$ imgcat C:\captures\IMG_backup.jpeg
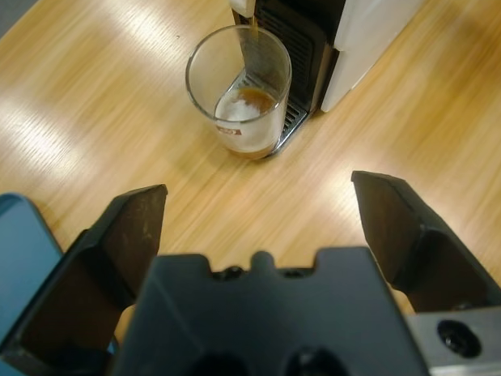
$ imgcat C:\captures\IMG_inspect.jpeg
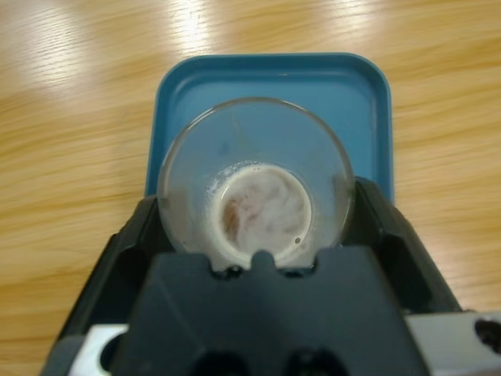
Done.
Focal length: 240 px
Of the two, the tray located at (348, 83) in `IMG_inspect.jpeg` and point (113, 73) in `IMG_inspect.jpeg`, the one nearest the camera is the tray located at (348, 83) in `IMG_inspect.jpeg`.
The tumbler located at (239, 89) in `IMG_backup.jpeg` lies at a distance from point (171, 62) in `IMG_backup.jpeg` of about 10.7 cm.
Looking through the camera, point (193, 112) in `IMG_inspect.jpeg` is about 19.7 cm away.
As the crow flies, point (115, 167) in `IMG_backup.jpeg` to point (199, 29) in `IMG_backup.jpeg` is 19.4 cm.
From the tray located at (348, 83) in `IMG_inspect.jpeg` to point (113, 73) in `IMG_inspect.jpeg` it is 19.7 cm.
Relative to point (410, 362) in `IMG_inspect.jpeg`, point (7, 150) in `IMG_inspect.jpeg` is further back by 18.2 cm.
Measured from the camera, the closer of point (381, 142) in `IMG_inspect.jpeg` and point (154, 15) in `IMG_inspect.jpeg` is point (381, 142) in `IMG_inspect.jpeg`.
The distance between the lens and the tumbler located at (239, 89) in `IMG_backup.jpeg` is 25.4 cm.
